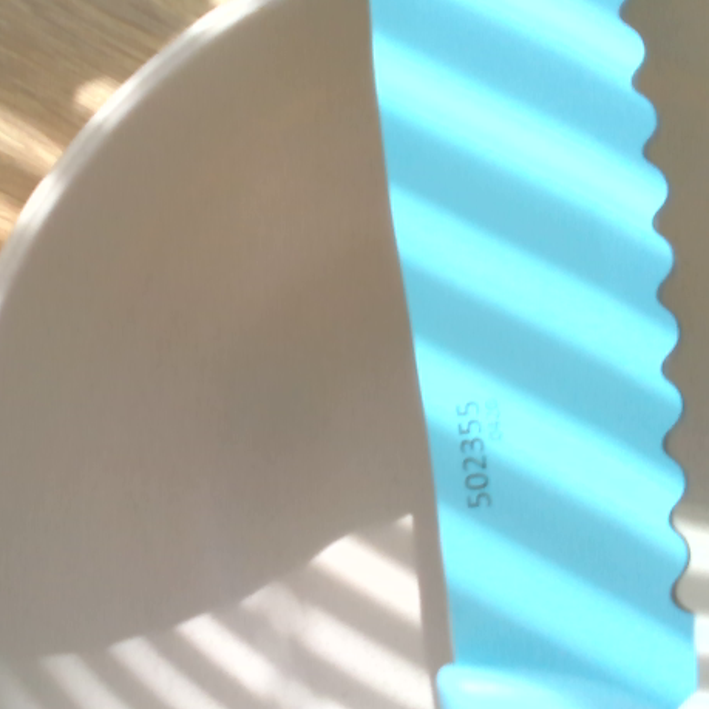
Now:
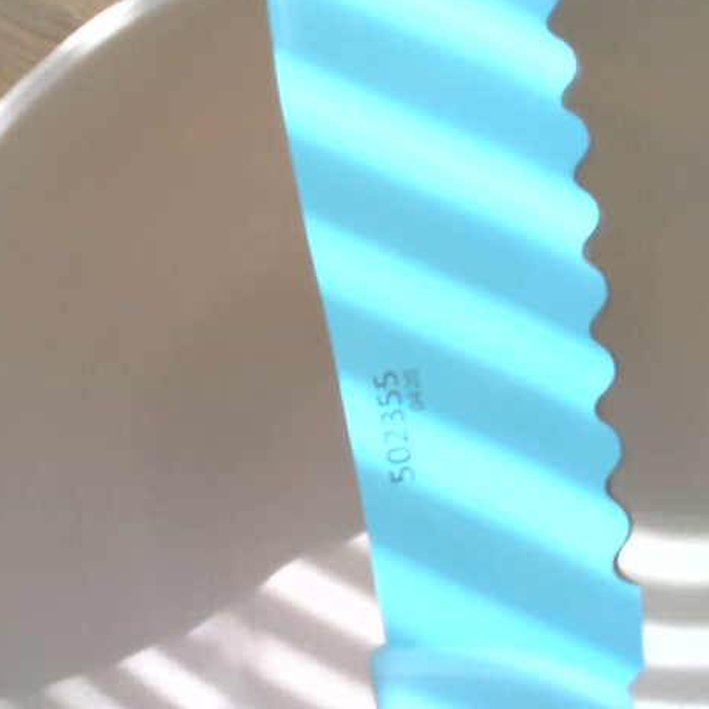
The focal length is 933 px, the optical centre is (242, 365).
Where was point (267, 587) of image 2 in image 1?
[318, 562]
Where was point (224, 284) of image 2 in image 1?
[296, 270]
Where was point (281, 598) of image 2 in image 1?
[331, 573]
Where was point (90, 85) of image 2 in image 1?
[209, 72]
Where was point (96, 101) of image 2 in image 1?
[211, 87]
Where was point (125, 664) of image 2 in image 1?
[181, 629]
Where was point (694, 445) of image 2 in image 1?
out of view
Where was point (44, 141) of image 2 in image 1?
[161, 122]
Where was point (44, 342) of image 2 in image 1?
[131, 315]
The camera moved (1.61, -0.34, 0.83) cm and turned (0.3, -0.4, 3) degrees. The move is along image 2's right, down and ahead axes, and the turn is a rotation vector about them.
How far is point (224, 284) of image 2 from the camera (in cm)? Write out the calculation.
In image 1: (296, 270)
Lens distortion: small
Corrected for the turn = (296, 270) rotated by (-0.3, 0.4, -3) degrees = (298, 272)
Disparity in x = 298 − 224 = 74 px
Pixels from centre = 298 − 242 = 56 px
Depth = (focal length × move right − pixels from centre × move ahead) / disparity = (933 × 1.61 − 56 × 0.83) / 74 = (1502.13 − 46.48) / 74 = 1455.65 / 74 = 19.7 cm
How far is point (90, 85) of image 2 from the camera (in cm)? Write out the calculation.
In image 1: (209, 72)
Lens distortion: small
Corrected for the turn = (209, 72) rotated by (-0.3, 0.4, -3) degrees = (200, 79)
Disparity in x = 200 − 90 = 110 px
Pixels from centre = 200 − 242 = -42 px
Depth = (focal length × move right − pixels from centre × move ahead) / disparity = (933 × 1.61 − (-42) × 0.83) / 110 = (1502.13 − (-34.86)) / 110 = 1536.99 / 110 = 14.0 cm
